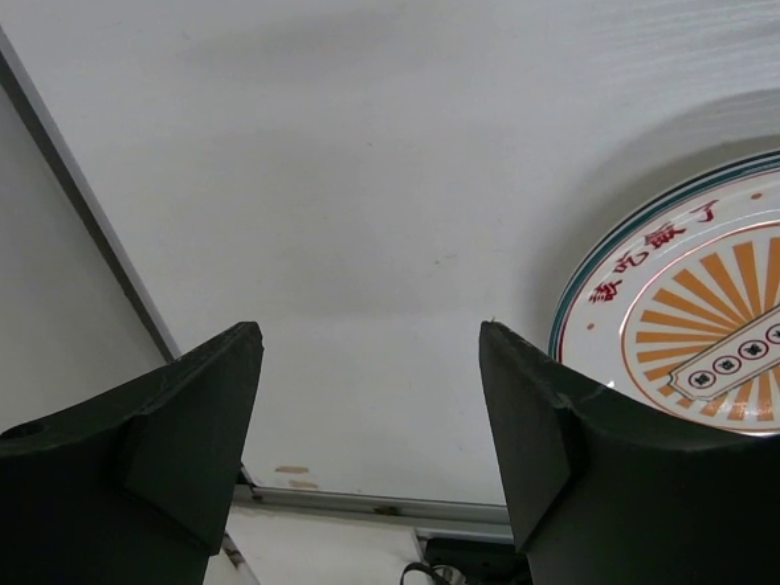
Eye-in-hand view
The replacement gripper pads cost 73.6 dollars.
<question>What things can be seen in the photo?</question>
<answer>There are two dark gripper fingers, a white surface with a metal-looking edge, a decorated plate, and some dark items below the edge of the surface.</answer>
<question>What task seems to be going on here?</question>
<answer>A gripper is positioned over a white surface near a plate, perhaps to pick something up or put something down, but the exact task isn't clear.</answer>
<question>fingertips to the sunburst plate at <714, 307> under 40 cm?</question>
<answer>Yep</answer>
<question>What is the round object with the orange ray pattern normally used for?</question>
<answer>It looks like a plate, which is normally used for serving or holding food.</answer>
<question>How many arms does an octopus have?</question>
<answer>An octopus has eight arms.</answer>
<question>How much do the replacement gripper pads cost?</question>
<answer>They cost 73.6 dollars.</answer>
